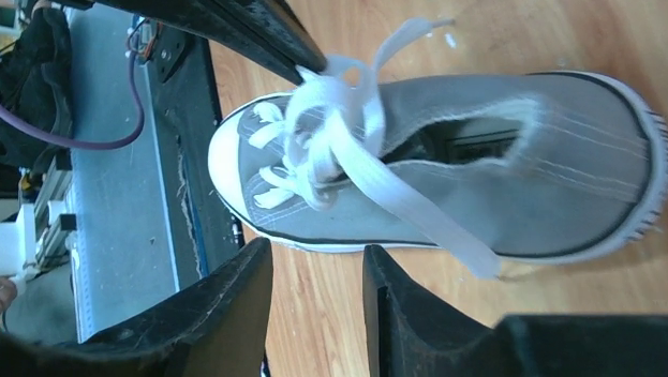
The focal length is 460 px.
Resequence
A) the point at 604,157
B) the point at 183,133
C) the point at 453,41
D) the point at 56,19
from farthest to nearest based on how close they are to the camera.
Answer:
the point at 56,19 → the point at 183,133 → the point at 453,41 → the point at 604,157

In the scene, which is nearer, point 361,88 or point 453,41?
point 361,88

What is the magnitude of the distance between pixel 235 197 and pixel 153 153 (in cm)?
26.8

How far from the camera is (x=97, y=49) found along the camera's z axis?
2.238 feet

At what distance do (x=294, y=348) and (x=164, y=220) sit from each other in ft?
0.764

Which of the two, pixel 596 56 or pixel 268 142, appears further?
pixel 268 142

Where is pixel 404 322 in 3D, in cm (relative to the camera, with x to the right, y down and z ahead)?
(1.2, 2.3, 7.9)

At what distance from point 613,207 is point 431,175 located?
0.166ft

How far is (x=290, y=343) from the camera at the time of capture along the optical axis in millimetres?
305

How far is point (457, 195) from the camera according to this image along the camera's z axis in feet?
0.468

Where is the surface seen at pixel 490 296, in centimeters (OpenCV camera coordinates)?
(6.7, 4.6, 19.5)

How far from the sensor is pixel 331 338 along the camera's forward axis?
273 mm

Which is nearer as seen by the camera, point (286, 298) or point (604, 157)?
point (604, 157)

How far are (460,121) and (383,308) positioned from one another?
7.0 cm

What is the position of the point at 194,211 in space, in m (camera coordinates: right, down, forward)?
(-0.126, 0.021, 0.416)

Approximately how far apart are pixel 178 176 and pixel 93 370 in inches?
16.51

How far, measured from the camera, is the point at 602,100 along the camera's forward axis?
0.128m

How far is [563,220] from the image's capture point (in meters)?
0.131

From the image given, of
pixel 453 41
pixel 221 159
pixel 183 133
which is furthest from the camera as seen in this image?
pixel 183 133

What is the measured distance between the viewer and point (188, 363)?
2.67 inches

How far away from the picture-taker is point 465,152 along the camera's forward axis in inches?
5.55

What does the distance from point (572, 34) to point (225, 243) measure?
0.289m

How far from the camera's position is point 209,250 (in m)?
0.397
